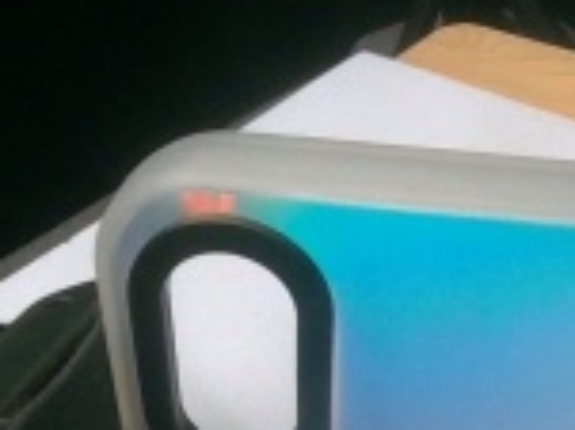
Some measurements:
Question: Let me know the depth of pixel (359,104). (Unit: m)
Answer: 0.547 m

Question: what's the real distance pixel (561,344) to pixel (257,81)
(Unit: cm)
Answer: 143.1 cm

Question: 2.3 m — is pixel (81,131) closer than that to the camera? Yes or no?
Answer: yes

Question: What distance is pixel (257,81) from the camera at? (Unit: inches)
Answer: 58.1 in

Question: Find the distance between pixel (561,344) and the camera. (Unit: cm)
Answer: 6.7 cm

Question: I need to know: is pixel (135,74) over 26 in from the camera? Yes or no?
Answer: yes

